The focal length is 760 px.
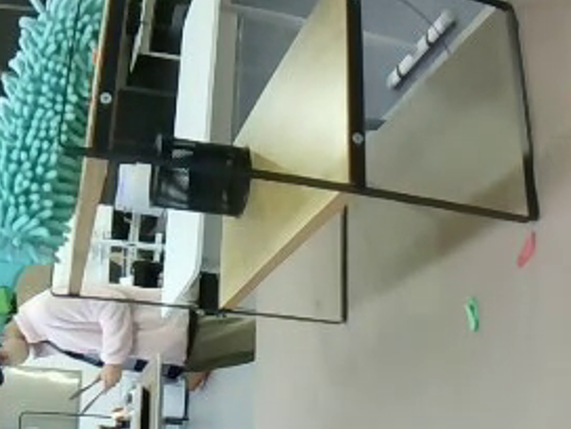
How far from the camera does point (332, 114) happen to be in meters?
0.580

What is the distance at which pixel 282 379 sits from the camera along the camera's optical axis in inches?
44.93

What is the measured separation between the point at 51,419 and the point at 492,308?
569.9 centimetres

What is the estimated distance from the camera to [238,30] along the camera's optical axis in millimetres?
2373

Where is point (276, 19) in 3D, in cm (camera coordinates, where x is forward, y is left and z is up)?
(245.8, 3.0, 64.5)

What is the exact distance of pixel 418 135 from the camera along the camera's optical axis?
2.616ft

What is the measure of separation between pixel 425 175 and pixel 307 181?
26.8 cm

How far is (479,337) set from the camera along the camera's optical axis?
631mm

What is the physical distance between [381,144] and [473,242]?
0.861 ft

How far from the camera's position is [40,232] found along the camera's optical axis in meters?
0.630

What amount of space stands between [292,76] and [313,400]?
480mm

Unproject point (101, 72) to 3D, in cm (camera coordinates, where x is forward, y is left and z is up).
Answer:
(49.6, 12.2, 9.8)

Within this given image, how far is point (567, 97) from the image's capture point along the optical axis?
1.827 ft

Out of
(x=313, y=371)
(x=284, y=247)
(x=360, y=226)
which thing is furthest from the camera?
(x=313, y=371)

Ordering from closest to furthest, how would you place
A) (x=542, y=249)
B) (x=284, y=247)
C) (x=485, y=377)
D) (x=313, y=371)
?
(x=542, y=249)
(x=485, y=377)
(x=284, y=247)
(x=313, y=371)

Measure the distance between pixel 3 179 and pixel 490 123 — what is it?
0.437 metres

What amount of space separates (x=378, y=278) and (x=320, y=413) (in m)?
0.228

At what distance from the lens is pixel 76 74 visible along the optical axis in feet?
2.199

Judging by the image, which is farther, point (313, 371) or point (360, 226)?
point (313, 371)

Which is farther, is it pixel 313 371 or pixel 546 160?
pixel 313 371

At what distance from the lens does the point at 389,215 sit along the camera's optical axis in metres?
0.843

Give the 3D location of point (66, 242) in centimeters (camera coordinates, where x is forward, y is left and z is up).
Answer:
(68.9, 20.5, -2.3)
